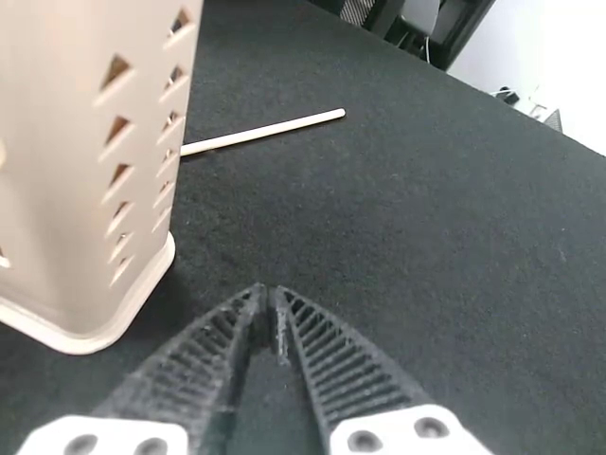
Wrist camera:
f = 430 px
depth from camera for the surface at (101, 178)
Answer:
about 4.1 in
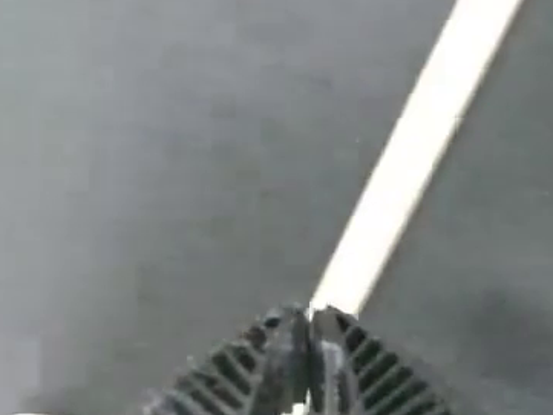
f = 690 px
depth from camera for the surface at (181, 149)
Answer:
about 6.7 in
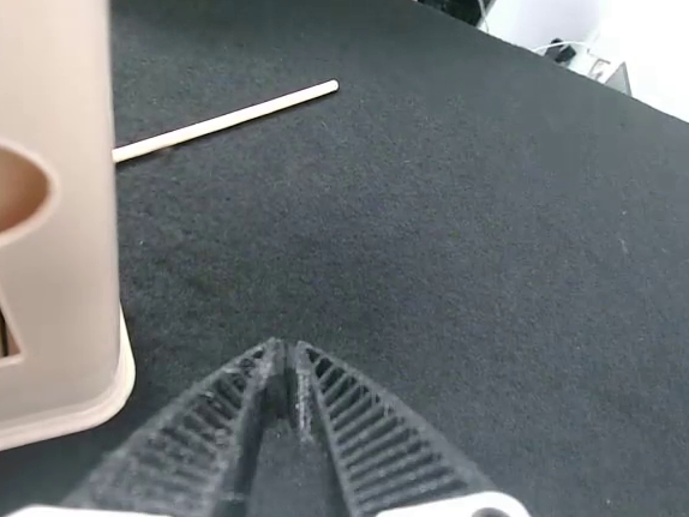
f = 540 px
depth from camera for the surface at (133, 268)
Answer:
about 8.2 in
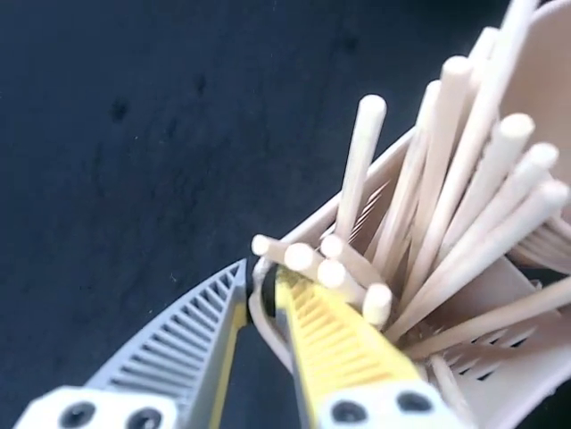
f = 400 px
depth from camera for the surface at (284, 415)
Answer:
about 9.2 in
